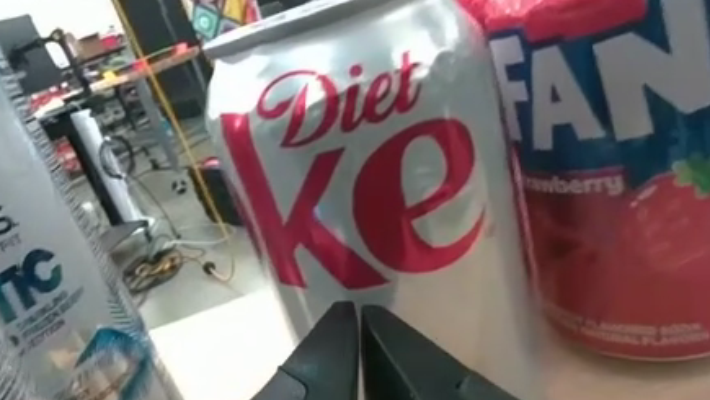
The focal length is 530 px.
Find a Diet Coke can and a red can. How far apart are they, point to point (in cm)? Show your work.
Diet Coke can: pixel (355, 120), depth ≈ 9.5 cm
Red can: pixel (634, 22), depth ≈ 11.0 cm
Gap across the image ≈ 6.5 cm
Depth gap = 11.0 - 9.5 = 1.5 cm
Total distance = √(gap across the image² + depth gap²) = √(6.5² + 1.5²) = 6.7 cm
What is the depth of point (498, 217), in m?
0.114
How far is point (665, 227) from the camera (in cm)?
12.9
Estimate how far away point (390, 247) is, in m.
0.106
